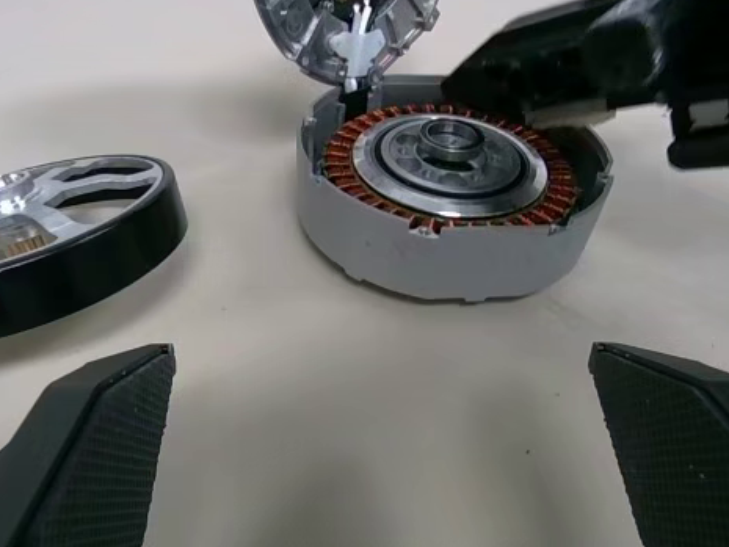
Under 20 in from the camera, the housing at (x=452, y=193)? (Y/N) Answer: Y.
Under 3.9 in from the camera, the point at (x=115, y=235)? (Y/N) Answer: N.
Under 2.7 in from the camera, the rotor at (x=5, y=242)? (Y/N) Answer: N.
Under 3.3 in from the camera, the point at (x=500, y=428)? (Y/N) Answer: N.
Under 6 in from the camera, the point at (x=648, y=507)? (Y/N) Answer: Y.
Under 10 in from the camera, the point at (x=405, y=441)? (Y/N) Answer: Y.
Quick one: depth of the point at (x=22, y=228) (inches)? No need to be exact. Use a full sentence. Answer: The camera sees the point at (x=22, y=228) at a depth of 6 in.
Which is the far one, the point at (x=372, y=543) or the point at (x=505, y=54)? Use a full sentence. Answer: Comparing how far the point at (x=372, y=543) and the point at (x=505, y=54) are from the camera, the farther is the point at (x=505, y=54).
